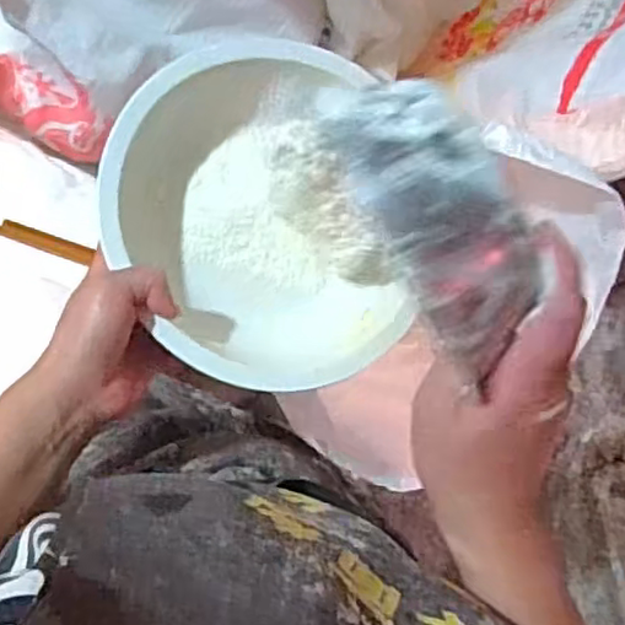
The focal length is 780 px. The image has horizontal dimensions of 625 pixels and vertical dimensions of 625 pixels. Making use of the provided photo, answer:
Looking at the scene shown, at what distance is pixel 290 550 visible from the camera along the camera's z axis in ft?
0.859

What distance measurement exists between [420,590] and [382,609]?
38 mm

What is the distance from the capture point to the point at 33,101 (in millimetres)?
717

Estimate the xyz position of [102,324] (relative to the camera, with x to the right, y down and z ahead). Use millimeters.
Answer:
(-114, 7, 415)

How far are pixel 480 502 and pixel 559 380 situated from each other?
0.222ft

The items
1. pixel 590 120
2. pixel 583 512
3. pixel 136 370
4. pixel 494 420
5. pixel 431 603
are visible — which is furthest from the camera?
pixel 583 512

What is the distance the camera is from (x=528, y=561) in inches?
14.44

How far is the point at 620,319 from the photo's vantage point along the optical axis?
1.404 meters

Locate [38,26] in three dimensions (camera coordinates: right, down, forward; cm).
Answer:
(-27.1, -28.3, 75.1)

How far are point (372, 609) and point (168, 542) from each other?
73 mm

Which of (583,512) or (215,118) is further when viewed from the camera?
(583,512)

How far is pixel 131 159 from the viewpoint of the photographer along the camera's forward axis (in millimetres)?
462

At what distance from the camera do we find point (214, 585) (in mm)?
237

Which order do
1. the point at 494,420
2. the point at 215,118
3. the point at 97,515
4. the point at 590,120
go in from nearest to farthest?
1. the point at 97,515
2. the point at 494,420
3. the point at 215,118
4. the point at 590,120

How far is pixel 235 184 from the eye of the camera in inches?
20.27

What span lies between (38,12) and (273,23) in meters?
0.259

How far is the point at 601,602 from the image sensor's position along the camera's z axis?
4.632 ft

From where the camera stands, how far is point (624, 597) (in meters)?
1.387

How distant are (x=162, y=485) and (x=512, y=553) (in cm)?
17.5

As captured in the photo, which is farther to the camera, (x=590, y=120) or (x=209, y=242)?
(x=590, y=120)

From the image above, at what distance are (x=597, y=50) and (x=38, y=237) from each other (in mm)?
606

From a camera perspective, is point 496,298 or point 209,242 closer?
point 496,298

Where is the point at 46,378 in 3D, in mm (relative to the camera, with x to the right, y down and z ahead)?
(-144, 36, 411)
